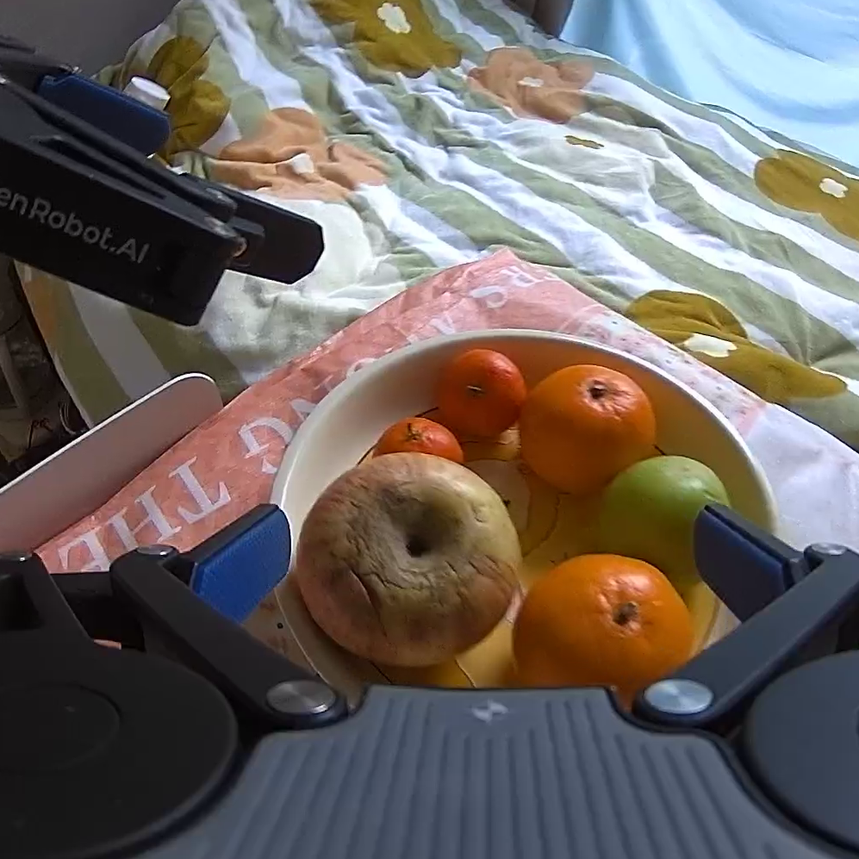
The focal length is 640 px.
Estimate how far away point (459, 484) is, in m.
0.198
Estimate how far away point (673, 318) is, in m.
0.683
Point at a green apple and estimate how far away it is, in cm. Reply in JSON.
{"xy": [657, 512], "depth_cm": 22.0}
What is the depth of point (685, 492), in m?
0.222
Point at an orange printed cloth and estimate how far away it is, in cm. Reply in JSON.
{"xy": [195, 493], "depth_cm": 25.0}
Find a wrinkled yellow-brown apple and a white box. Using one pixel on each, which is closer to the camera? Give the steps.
Wrinkled yellow-brown apple: at (407, 557), depth ≈ 18.3 cm
White box: at (48, 475), depth ≈ 21.5 cm
Comparison: 18.3 < 21.5
Closer to the camera: wrinkled yellow-brown apple
